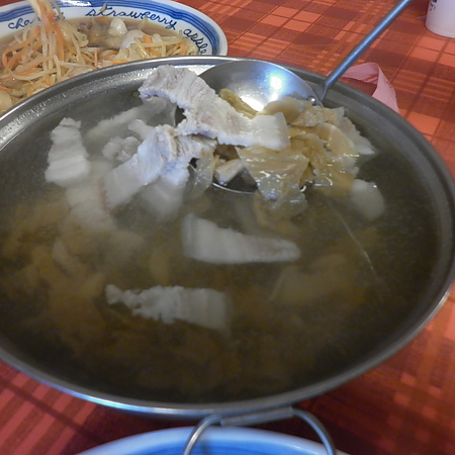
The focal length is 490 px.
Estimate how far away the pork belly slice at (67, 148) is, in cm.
31.0
